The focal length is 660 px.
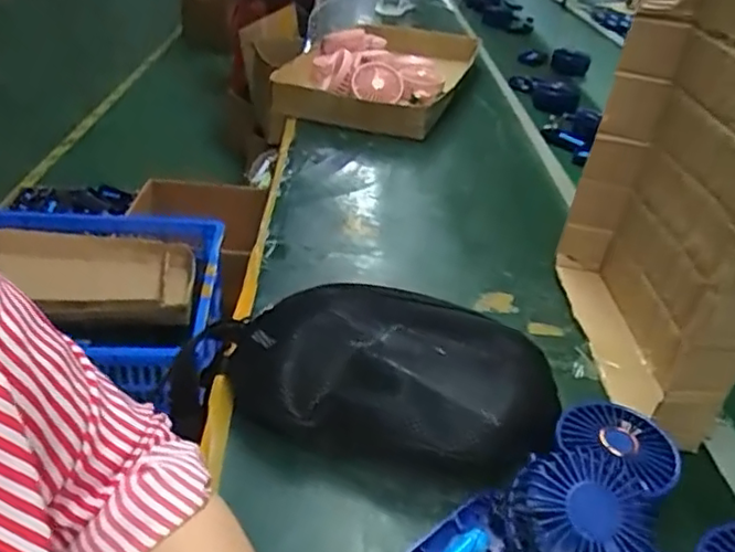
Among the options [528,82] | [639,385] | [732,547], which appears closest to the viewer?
[732,547]

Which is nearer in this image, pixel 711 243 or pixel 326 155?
pixel 711 243

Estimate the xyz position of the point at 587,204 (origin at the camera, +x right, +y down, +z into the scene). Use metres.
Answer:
(0.237, -0.077, 0.714)

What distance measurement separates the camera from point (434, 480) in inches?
19.27

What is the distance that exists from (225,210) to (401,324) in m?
1.218

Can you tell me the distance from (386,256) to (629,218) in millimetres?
263

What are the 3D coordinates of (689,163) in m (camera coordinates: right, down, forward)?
(0.286, -0.100, 0.589)

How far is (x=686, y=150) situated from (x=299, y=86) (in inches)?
25.68

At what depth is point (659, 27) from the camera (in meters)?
0.618

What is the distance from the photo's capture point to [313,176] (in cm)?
92.4

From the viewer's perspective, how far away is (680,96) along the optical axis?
1.987 ft

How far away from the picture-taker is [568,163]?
1.048m

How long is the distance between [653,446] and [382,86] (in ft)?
2.494

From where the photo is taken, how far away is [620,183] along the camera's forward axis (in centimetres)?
68.1

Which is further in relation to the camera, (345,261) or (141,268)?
(141,268)

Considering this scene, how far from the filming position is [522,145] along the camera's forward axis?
106.1 cm

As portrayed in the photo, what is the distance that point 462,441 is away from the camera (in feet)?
1.533

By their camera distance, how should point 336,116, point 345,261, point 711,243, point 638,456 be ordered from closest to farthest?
point 638,456 < point 711,243 < point 345,261 < point 336,116

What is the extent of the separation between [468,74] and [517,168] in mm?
325

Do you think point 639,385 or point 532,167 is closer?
point 639,385

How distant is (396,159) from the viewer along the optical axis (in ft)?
3.225

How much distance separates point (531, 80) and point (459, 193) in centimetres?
51.3

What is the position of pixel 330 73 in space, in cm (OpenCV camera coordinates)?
(-6.3, -34.4, 112.6)
